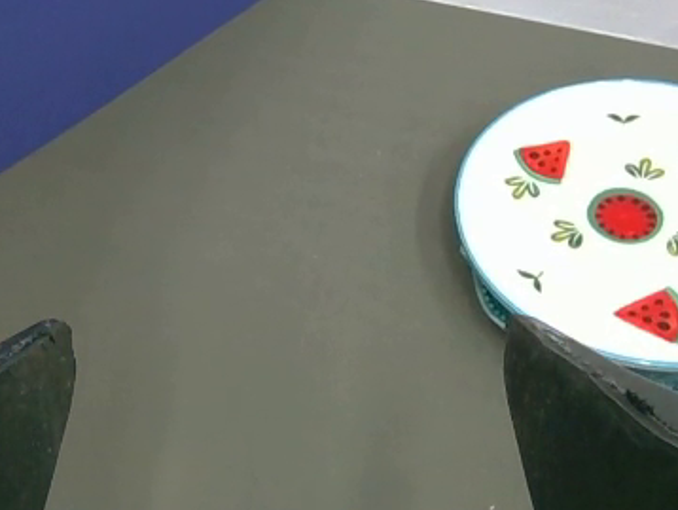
The range from the camera to the point at (476,340) is 43.1 centimetres.
Measured point to point, the point at (93,162) and the point at (430,145) are 22.3 centimetres apart.
Between the point at (241,201) and the point at (84,327), the object deeper in the scene is the point at (241,201).
The distance from the camera to the point at (93,162) comes out to 45.3 centimetres.
From the viewpoint of this photo, the point at (430,145) is 50.8 centimetres away.
Along the camera's viewing axis, the point at (442,156) is 50.4 centimetres out.
